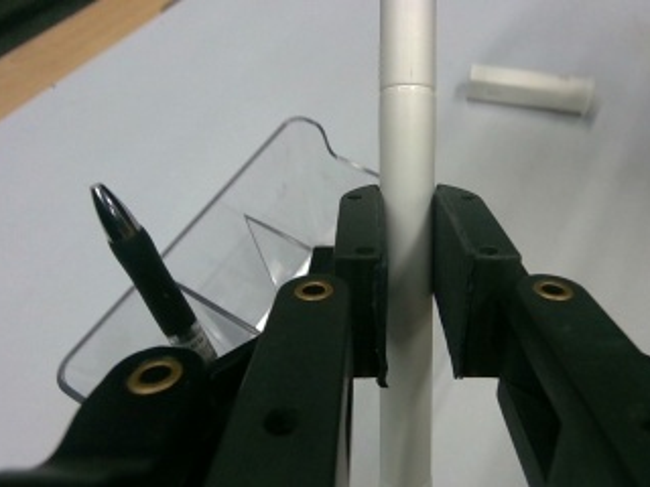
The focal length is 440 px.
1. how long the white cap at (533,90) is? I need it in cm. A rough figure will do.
9 cm
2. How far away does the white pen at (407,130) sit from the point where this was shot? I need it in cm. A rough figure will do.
9 cm
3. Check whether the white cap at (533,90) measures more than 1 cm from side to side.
Yes
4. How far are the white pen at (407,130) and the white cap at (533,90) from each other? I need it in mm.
271 mm
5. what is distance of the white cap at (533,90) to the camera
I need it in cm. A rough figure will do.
32 cm
